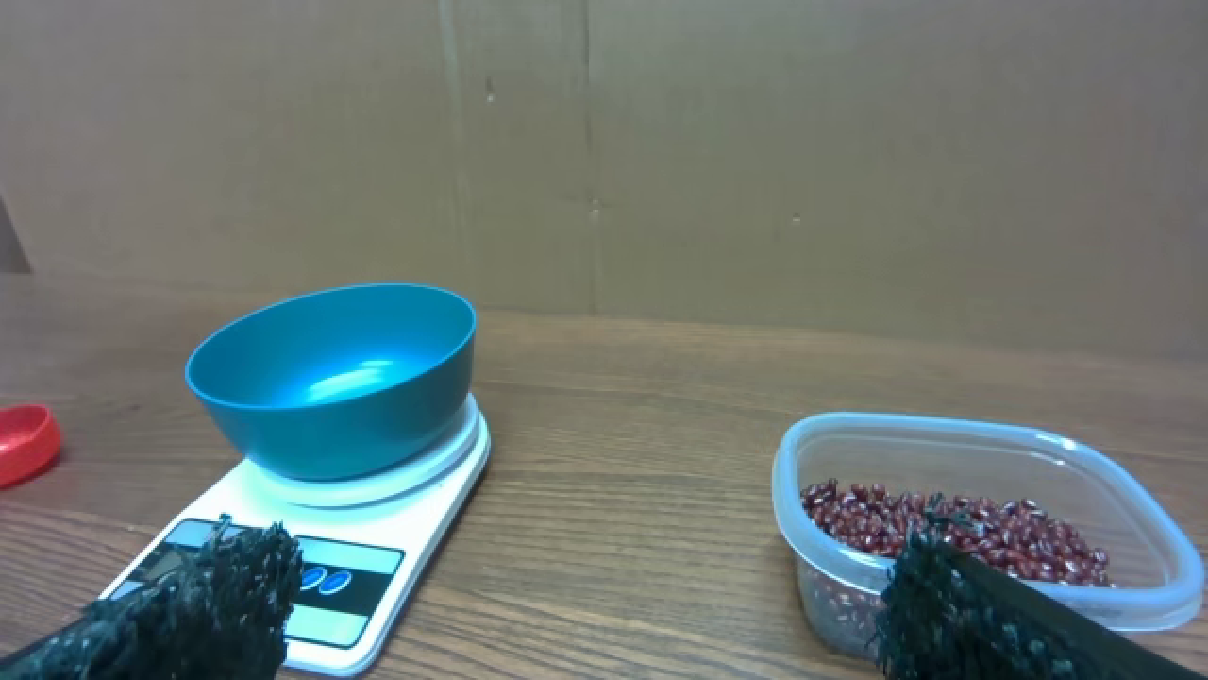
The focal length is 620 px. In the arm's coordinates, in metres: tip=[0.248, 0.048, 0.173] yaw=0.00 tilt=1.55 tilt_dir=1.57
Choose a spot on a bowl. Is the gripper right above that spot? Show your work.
Bowl: pixel (338, 378)
Where the gripper would land: below the image
Error right in the image ≈ -0.195 m
Error up in the image ≈ 0.313 m
Image right, in the arm's axes = (cos(yaw), sin(yaw)) = (cos(0.00), sin(0.00)) = (1.000, 0.000)
Image up, in the arm's axes = (-sin(yaw), cos(yaw)) = (0.000, 1.000)
Move = error right · image right + error up · image up = -0.195 · (1.000, 0.000) + 0.313 · (0.000, 1.000) = (-0.195, 0.313) m
New position = tip + move = (0.248, 0.048) + (-0.195, 0.313) = (0.053, 0.361) m
Length of the move = √((-0.195)² + 0.313²) = 0.369 m
Lined up (within 0.02 m)? 0.369 ≥ 0.02, so no
